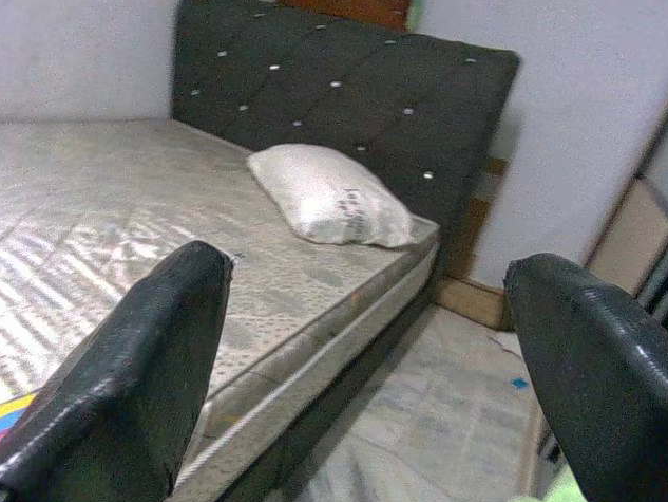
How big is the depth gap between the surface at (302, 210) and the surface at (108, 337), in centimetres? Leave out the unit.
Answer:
102.3
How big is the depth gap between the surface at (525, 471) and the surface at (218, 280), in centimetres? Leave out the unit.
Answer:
97.2
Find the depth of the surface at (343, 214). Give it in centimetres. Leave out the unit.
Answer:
107.7
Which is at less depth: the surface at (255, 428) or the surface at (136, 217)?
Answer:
surface at (255, 428)
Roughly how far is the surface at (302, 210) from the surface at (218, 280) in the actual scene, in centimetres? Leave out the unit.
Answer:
100.0
